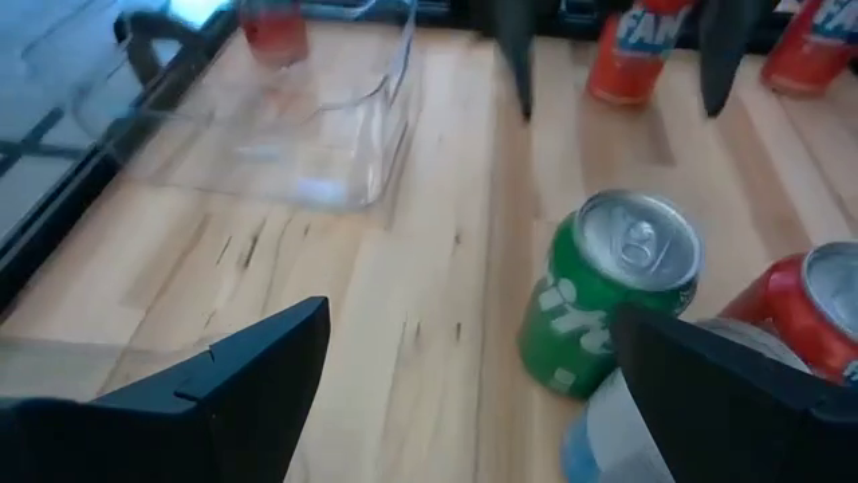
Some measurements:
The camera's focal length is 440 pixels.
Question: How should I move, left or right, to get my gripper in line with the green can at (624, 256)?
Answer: From what I can see, right.

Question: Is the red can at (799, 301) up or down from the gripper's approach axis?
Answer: It's down in the gripper's frame.

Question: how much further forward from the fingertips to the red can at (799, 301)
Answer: 6.1 cm in the pointing direction.

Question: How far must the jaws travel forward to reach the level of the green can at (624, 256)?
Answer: About 7.1 cm along the axis.

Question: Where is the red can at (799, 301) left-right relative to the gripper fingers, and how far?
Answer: Maybe 13.9 cm right.

